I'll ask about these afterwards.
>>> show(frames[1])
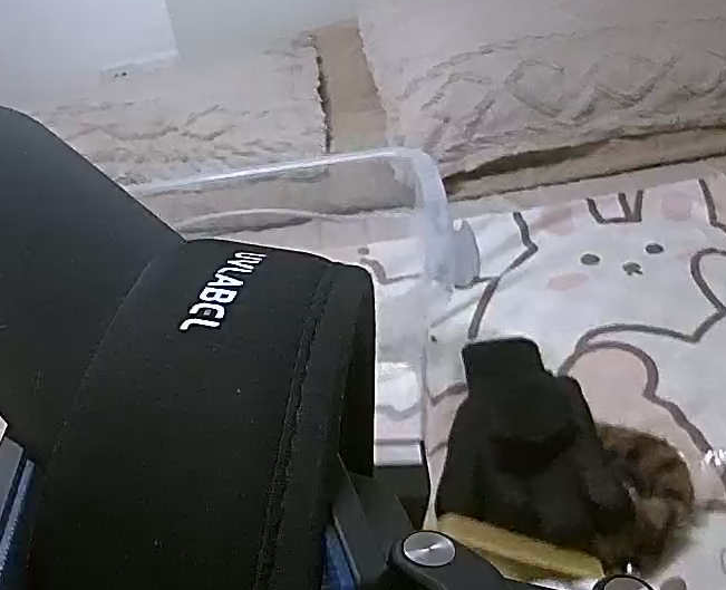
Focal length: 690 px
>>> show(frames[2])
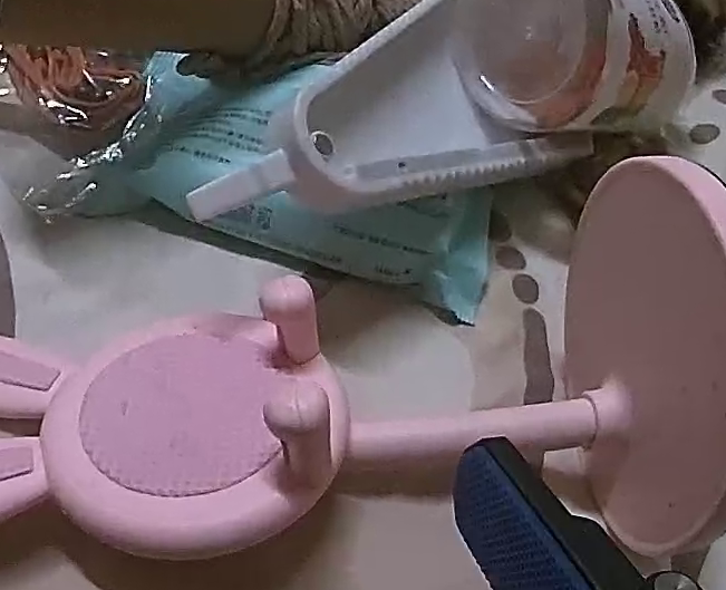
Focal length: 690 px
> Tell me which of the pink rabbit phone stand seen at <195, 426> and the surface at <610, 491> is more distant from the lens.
surface at <610, 491>
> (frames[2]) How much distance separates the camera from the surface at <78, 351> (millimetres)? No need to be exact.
187
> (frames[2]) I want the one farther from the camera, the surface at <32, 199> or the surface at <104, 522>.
surface at <32, 199>
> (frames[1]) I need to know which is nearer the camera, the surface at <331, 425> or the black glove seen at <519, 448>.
surface at <331, 425>
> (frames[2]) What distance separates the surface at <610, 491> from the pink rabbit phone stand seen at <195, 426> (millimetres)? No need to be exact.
111
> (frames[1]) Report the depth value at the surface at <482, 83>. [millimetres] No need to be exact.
964
